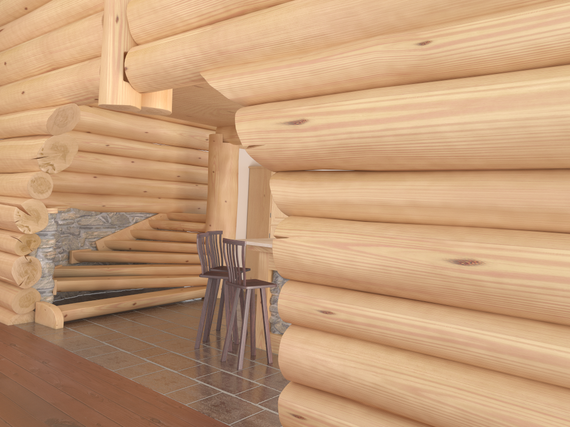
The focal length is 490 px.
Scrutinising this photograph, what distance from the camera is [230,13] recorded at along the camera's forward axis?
13.0 ft

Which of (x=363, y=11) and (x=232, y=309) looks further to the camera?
(x=232, y=309)

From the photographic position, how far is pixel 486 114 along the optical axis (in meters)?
2.48

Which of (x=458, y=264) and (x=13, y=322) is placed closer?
(x=458, y=264)

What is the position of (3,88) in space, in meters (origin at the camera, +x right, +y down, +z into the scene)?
(-3.80, -1.68, 6.65)

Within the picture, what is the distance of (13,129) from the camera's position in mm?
6470

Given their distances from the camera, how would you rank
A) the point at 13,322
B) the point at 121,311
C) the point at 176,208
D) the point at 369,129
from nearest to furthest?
the point at 369,129 → the point at 13,322 → the point at 121,311 → the point at 176,208

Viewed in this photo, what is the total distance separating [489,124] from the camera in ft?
8.13

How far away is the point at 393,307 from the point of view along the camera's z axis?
2.91 metres

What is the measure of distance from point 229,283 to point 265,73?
95.9 inches

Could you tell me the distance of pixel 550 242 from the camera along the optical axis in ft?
7.83

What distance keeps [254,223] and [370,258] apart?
6.49 m

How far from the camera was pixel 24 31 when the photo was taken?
21.0 ft

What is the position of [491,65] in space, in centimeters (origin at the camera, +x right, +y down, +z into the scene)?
(110, -79, 263)

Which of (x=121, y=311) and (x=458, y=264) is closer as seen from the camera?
(x=458, y=264)

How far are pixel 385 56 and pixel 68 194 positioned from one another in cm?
663

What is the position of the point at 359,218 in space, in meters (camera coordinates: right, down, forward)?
(0.48, 0.03, 3.19)

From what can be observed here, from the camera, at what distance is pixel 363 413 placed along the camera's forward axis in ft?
9.98

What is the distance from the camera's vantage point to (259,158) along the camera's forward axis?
11.7ft

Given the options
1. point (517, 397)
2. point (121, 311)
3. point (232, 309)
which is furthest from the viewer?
point (121, 311)

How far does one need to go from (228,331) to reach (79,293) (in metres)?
4.23

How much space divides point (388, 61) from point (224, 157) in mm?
6028

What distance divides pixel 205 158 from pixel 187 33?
5998mm
